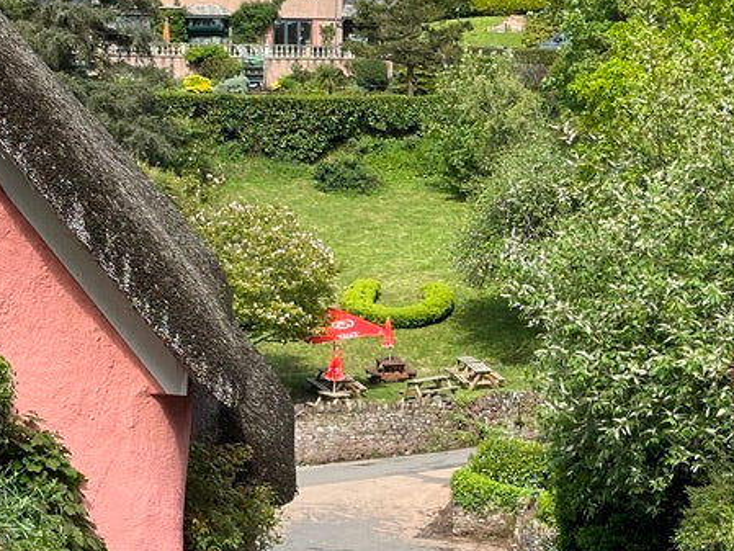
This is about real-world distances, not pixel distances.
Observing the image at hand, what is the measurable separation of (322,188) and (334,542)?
109 feet

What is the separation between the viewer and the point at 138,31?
57.9 m

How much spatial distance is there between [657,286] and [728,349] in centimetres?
110

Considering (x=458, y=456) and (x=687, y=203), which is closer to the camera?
(x=687, y=203)

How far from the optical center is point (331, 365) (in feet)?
178

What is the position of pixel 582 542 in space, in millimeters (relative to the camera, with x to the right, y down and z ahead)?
(2594, 3206, 24582)

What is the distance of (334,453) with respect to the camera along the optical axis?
171 feet

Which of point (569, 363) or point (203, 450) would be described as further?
point (569, 363)

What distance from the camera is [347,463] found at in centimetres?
5217

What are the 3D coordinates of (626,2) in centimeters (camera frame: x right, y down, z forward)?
(619, -651, 4864)

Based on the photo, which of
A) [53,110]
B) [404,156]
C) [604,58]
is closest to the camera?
[53,110]

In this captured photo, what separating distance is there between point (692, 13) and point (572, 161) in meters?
8.49

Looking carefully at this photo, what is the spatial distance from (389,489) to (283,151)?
103ft

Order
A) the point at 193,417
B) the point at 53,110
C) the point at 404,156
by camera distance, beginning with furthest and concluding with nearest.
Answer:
the point at 404,156
the point at 193,417
the point at 53,110

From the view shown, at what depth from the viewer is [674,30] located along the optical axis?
131 ft

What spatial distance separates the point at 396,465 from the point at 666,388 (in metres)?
30.9

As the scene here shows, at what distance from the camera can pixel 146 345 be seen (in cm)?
1400

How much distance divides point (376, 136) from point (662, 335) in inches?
2250

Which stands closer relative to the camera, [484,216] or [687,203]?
[687,203]

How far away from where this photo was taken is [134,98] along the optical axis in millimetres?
54902

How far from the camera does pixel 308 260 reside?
173 feet

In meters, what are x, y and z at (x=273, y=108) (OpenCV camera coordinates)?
(-3.46, -6.22, 77.03)

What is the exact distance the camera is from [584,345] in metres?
21.3
